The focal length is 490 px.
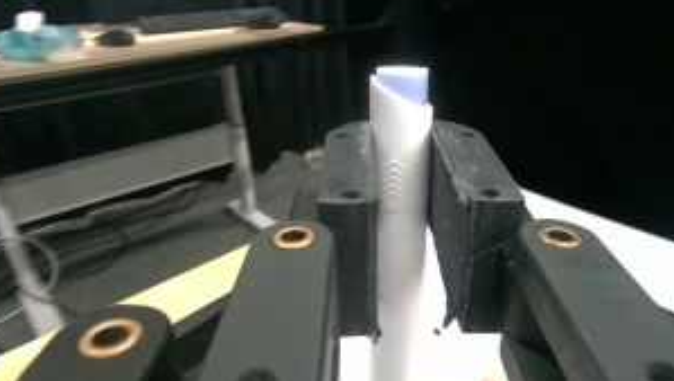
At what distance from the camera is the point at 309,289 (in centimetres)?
6.5

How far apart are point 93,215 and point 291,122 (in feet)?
3.03

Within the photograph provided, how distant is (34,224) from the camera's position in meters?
1.87

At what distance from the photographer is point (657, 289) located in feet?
1.30

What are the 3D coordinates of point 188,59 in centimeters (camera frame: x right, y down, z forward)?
(-31.7, -28.1, 108.3)

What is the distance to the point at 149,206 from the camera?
2069 millimetres

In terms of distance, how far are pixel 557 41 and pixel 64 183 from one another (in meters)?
1.43

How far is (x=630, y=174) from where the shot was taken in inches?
37.13

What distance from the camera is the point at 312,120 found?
7.945ft

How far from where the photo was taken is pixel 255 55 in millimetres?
1171

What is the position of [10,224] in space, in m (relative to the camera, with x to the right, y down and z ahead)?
(-0.905, 0.095, 1.427)

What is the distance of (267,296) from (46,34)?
1.20 m

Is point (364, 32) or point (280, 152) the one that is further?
point (280, 152)

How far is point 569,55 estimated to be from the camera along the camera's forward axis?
3.318 feet

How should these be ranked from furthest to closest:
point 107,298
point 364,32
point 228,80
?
point 228,80 → point 107,298 → point 364,32

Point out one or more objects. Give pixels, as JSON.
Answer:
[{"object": "tube", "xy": [400, 253]}]

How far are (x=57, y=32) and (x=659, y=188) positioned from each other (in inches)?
49.89

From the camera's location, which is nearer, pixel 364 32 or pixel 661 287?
pixel 661 287
